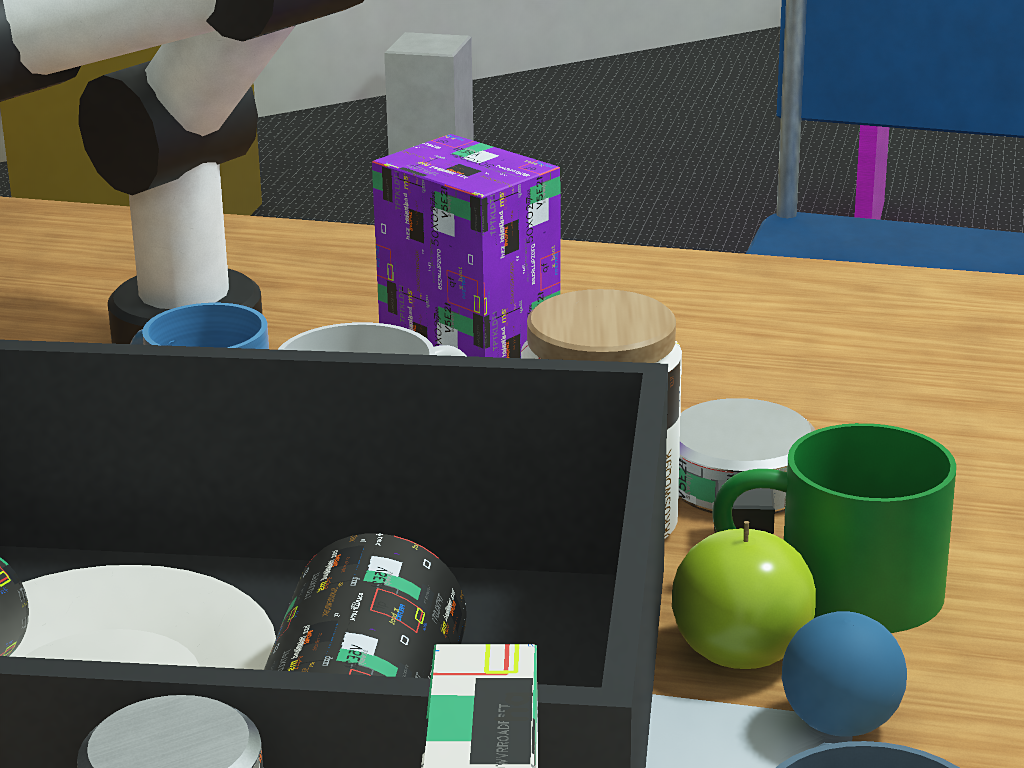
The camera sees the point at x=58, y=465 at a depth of 1.090 m.
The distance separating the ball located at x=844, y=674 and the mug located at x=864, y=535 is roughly 0.106 m.
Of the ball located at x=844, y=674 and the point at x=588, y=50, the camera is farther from the point at x=588, y=50.
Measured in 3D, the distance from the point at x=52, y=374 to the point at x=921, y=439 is 0.447 m.
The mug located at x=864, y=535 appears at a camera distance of 1.009 m.
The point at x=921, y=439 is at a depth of 1.060 m.
